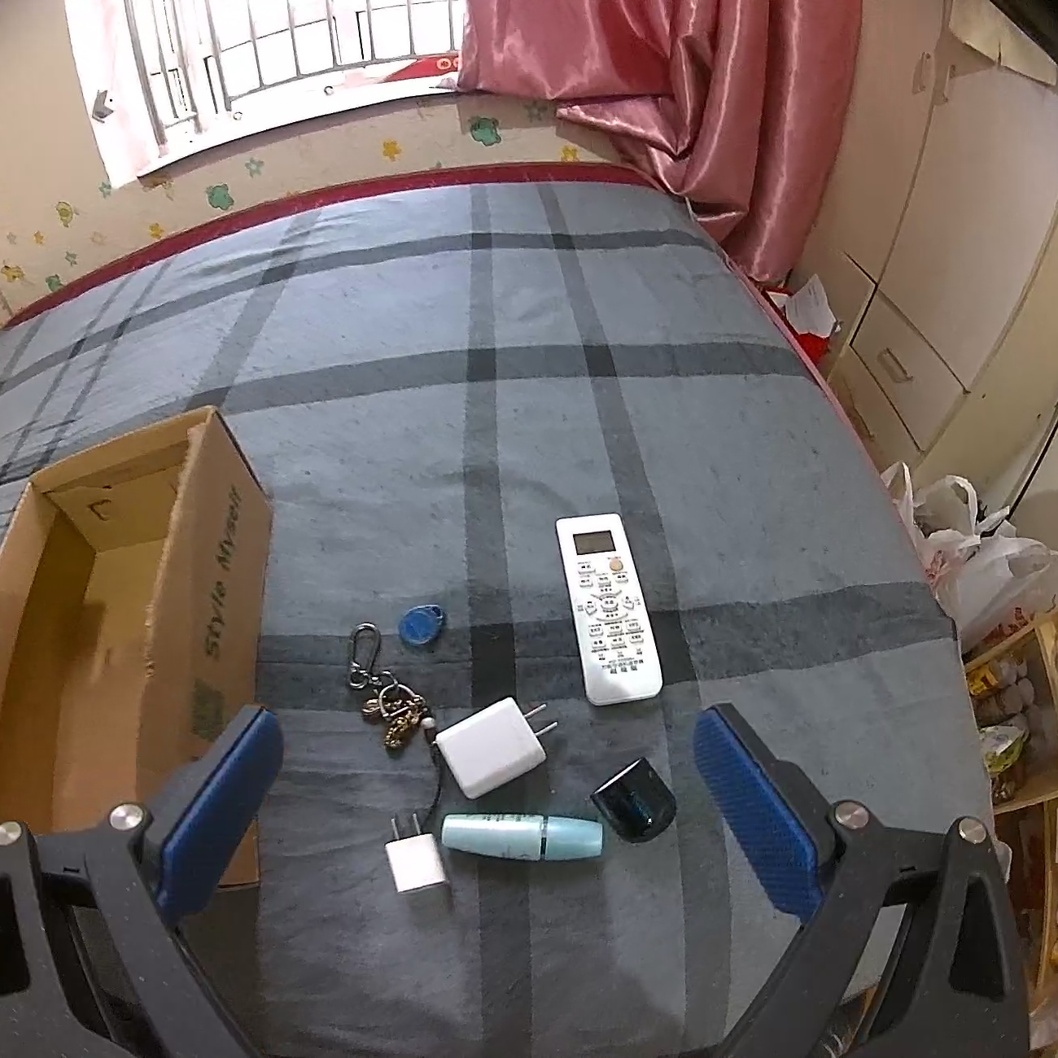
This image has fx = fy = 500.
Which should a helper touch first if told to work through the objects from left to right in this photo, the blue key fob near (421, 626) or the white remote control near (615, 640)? The blue key fob
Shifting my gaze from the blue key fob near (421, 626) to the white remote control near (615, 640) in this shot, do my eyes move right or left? Right
